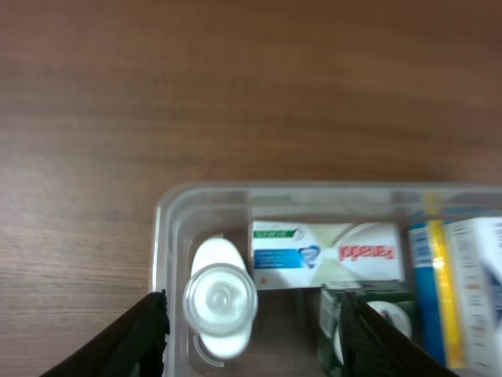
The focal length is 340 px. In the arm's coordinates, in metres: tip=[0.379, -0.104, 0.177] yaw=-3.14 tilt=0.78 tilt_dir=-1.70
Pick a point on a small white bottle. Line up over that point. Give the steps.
Small white bottle: at (222, 304)
Going straight down, the gripper lands at: (238, 307)
Error right in the picture ~ -0.007 m
Error up in the picture ~ 0.001 m
Picture right, in the arm's axes = (cos(yaw), sin(yaw)) = (cos(-3.14), sin(-3.14)) = (-1.000, -0.002)
Picture up, in the arm's axes = (-sin(yaw), cos(yaw)) = (0.002, -1.000)
Move = error right * picture right + error up * picture up = -0.007 * (-1.000, -0.002) + 0.001 * (0.002, -1.000) = (0.007, -0.001) m
Target = tip + move = (0.379, -0.104) + (0.007, -0.001) = (0.386, -0.105) m
Distance to move = sqrt(0.007**2 + (-0.001)**2) = 0.007 m
Lined up before the move (within 0.02 m)? 0.007 < 0.02, so yes
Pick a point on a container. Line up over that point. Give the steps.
Container: at (163, 214)
Going straight down, the gripper lands at: (238, 307)
Error right in the picture ~ -0.039 m
Error up in the picture ~ 0.047 m
Picture right, in the arm's axes = (cos(yaw), sin(yaw)) = (cos(-3.14), sin(-3.14)) = (-1.000, -0.002)
Picture up, in the arm's axes = (-sin(yaw), cos(yaw)) = (0.002, -1.000)
Move = error right * picture right + error up * picture up = -0.039 * (-1.000, -0.002) + 0.047 * (0.002, -1.000) = (0.039, -0.047) m
Target = tip + move = (0.379, -0.104) + (0.039, -0.047) = (0.418, -0.151) m
Distance to move = sqrt(0.039**2 + (-0.047)**2) = 0.061 m
Lined up before the move (within 0.02 m)? 0.061 >= 0.02, so no
